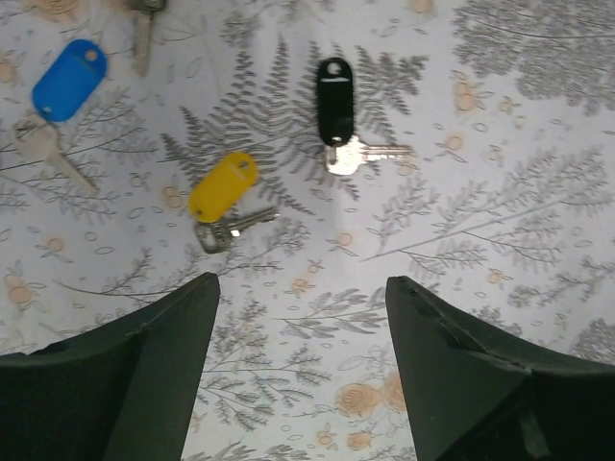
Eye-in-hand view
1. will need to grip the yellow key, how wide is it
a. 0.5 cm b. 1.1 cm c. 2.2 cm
c. 2.2 cm
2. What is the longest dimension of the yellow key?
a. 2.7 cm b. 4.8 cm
b. 4.8 cm
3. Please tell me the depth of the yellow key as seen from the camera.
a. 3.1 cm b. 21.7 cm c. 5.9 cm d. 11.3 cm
b. 21.7 cm
